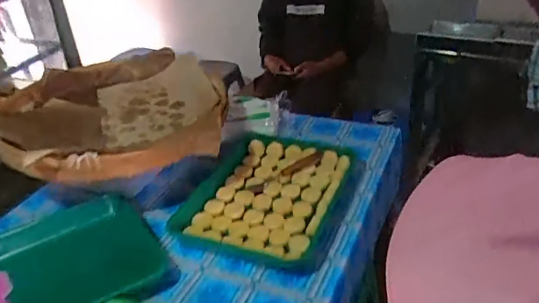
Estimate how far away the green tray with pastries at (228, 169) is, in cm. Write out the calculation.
Opposite edges: (172, 215), (344, 215)
Actual size ~ 34.0 cm
Apparent size = 344 - 172 = 172 px
Focal length ~ 490 px
Depth = focal length * actual size / apparent size = 490 * 34.0 / 172 = 96.9 cm
